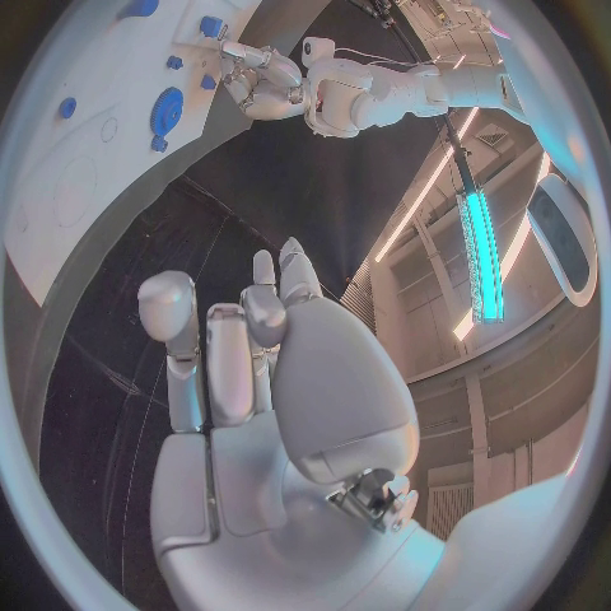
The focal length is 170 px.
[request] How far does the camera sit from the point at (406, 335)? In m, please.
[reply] Approx. 2.487 m
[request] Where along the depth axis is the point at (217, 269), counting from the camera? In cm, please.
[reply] Approx. 87.6 cm
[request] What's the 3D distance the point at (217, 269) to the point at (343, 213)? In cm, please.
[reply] Approx. 89.8 cm
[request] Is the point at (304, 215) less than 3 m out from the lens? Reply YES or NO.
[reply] YES
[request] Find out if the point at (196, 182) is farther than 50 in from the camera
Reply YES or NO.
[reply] NO
